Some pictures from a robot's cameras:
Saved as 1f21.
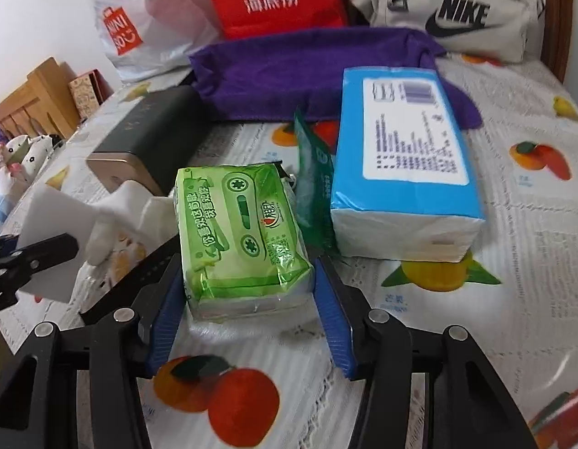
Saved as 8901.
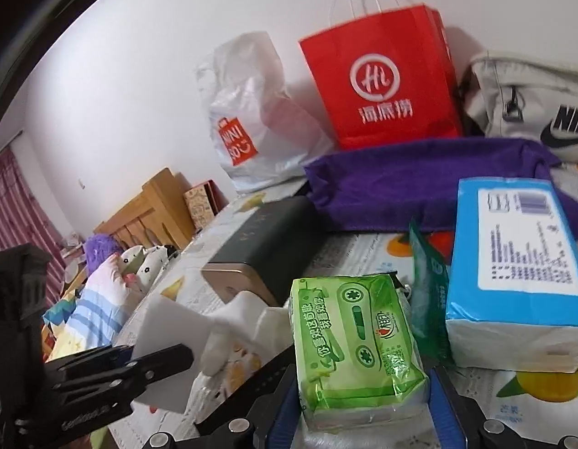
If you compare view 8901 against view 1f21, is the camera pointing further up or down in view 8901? Up
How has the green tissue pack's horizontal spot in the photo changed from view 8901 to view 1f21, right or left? Left
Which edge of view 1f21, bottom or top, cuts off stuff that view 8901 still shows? Top
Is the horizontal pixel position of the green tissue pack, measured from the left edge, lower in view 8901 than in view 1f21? No
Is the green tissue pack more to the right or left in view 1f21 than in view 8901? Left
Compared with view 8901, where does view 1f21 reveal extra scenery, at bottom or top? Bottom
